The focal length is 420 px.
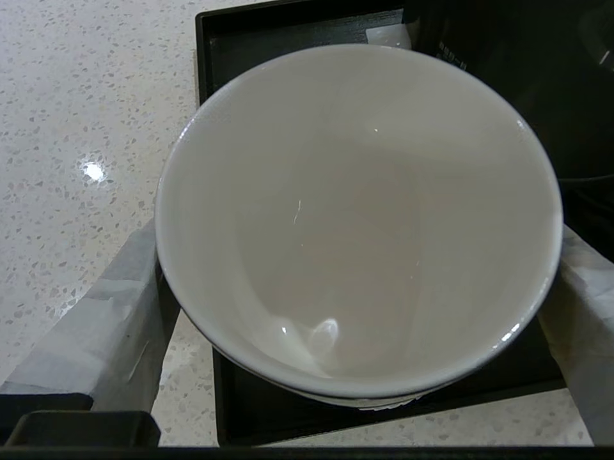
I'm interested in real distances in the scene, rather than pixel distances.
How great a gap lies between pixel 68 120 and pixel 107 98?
27 millimetres

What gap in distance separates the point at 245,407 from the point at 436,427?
7.6 cm

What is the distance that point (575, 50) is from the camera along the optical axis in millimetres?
138

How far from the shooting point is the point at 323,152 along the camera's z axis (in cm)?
13.6

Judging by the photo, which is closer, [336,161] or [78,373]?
[78,373]

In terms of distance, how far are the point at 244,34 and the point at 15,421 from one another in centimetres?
25.6

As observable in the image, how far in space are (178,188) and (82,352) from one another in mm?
46

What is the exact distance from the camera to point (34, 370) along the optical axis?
81mm

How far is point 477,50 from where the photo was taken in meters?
0.156

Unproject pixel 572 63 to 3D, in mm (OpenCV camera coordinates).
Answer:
(91, -57, 142)

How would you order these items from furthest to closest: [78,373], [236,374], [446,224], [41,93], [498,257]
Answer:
[41,93] > [236,374] > [446,224] > [498,257] > [78,373]

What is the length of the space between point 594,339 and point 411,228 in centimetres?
6.0

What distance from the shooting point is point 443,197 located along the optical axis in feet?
0.425

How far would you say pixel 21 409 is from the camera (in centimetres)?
7.4

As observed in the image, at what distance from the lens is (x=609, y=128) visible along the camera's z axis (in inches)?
6.43

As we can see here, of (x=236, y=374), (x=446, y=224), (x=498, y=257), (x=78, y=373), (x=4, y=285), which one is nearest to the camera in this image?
(x=78, y=373)

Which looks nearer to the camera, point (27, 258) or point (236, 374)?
point (236, 374)

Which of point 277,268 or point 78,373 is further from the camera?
point 277,268

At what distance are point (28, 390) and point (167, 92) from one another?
0.222 metres

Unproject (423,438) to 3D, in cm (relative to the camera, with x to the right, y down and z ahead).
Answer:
(4.5, 8.2, 16.1)

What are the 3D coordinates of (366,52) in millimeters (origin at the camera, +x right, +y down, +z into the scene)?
(17, -51, 120)

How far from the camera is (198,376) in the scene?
0.181 m

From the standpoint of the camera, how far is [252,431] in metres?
0.161
